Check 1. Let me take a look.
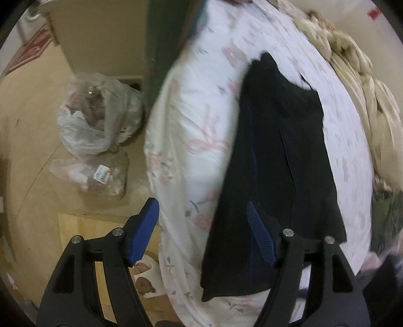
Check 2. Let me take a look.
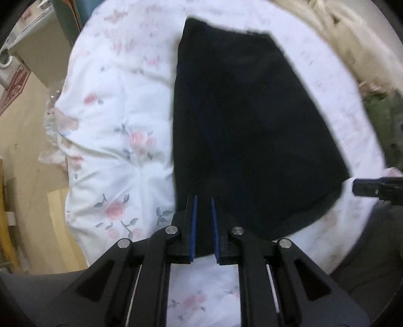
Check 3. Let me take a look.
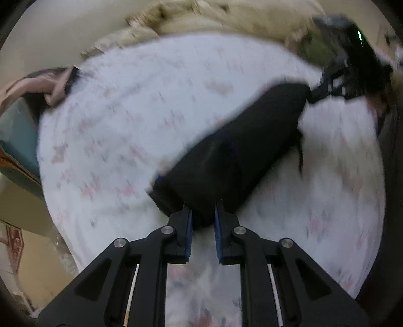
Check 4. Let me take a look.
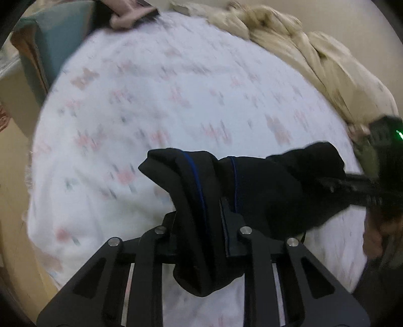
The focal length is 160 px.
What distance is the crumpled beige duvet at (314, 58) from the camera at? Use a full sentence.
Relative to the camera, the crumpled beige duvet at (314, 58) sits at a depth of 19.0 inches.
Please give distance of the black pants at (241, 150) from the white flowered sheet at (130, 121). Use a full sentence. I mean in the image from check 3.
The 3D distance between the black pants at (241, 150) and the white flowered sheet at (130, 121) comes to 10.4 inches.
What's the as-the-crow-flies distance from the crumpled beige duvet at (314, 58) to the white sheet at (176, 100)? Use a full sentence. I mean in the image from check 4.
In the real scene, the crumpled beige duvet at (314, 58) and the white sheet at (176, 100) are separated by 30.0 inches, point to point.
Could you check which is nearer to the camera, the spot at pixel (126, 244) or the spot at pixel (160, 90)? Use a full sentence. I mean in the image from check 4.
Out of the spot at pixel (126, 244) and the spot at pixel (160, 90), closest to the camera is the spot at pixel (126, 244).
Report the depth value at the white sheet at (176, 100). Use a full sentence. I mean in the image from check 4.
The distance between the lens and the white sheet at (176, 100) is 10.1 inches.
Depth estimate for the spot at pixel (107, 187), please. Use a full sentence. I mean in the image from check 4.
Judging by eye, the spot at pixel (107, 187) is 6.1 inches from the camera.
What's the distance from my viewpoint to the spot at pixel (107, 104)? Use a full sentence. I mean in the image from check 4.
The distance between the lens and the spot at pixel (107, 104) is 8.4 inches.
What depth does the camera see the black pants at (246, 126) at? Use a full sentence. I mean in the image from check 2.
Relative to the camera, the black pants at (246, 126) sit at a depth of 7.5 inches.
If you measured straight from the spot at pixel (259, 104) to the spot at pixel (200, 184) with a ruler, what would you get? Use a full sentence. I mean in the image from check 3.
The spot at pixel (259, 104) and the spot at pixel (200, 184) sit about 5.2 inches from each other.
